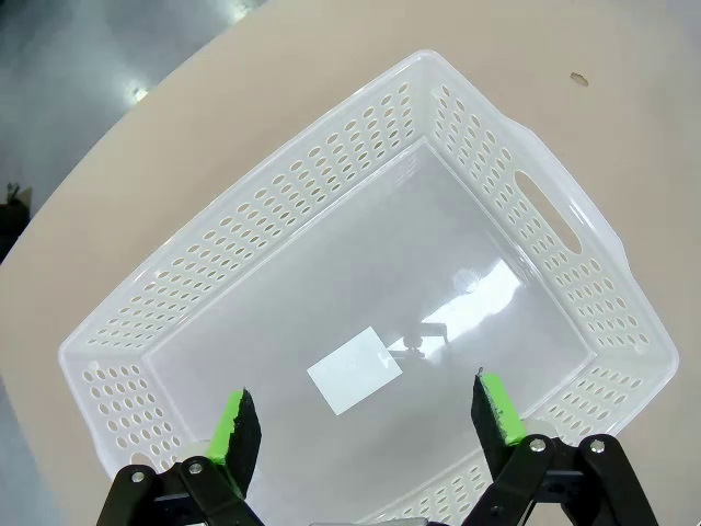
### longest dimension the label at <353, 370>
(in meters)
0.050 meters

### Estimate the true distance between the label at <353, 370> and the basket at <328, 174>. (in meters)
0.120 meters

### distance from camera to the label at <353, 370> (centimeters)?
24.1 centimeters

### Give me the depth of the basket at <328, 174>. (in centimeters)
22.8 centimeters

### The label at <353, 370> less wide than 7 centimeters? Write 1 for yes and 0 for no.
1

